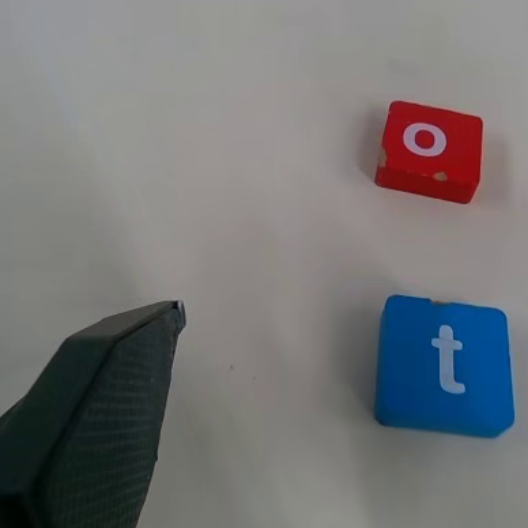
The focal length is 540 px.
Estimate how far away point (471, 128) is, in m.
0.168
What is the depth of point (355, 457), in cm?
12.1
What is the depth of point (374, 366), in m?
0.134
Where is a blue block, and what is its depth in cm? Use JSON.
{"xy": [445, 380], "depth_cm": 12.2}
